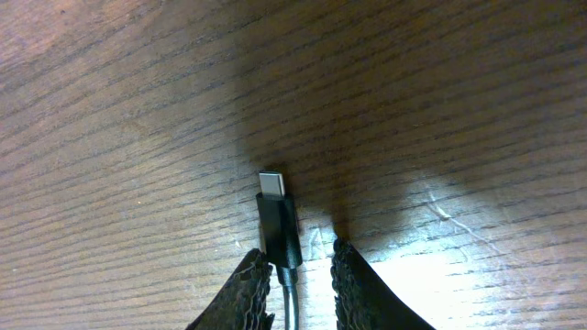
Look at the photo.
Can you tell how far the spot at [27, 311] is from the camera (metres)? Tell me briefly. Close to 0.147 m.
i need the depth for the charger seen at [278, 228]
(in metres) Tell me briefly. 0.090 m from the camera.
The spot at [240, 225] is how far from the camera (metres)? Tell me briefly. The camera is 0.099 m from the spot at [240, 225].
How far back from the lens is the spot at [198, 33] (metres)? Tell me briefly. About 0.078 m.
checking depth order, the spot at [85, 167] or the spot at [207, 32] nearer the camera? Tell me briefly. The nearer one is the spot at [207, 32].
What distance is the spot at [401, 218] from the camera at (metres)? Tell me briefly. The spot at [401, 218] sits about 0.086 m away.
Estimate depth: the spot at [458, 133]. (in metres) Tell me briefly. Maybe 0.074 m.
